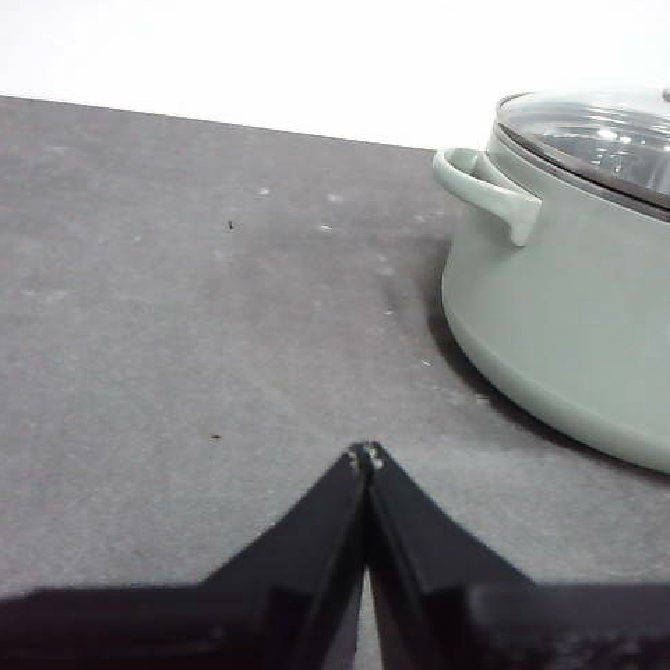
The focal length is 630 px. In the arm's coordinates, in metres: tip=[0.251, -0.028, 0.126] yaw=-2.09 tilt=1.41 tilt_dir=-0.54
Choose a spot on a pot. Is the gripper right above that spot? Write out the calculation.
Pot: pixel (606, 321)
Where the gripper would land: below the image
Error right in the image ≈ 0.115 m
Error up in the image ≈ 0.150 m
Image right, in the arm's axes = (cos(yaw), sin(yaw)) = (cos(-2.09), sin(-2.09)) = (-0.496, -0.868)
Image up, in the arm's axes = (-sin(yaw), cos(yaw)) = (0.868, -0.496)
Move = error right · image right + error up · image up = 0.115 · (-0.496, -0.868) + 0.150 · (0.868, -0.496) = (0.073, -0.174) m
New position = tip + move = (0.251, -0.028) + (0.073, -0.174) = (0.324, -0.202) m
Length of the move = √(0.073² + (-0.174)²) = 0.189 m
Lined up (within 0.02 m)? 0.189 ≥ 0.02, so no
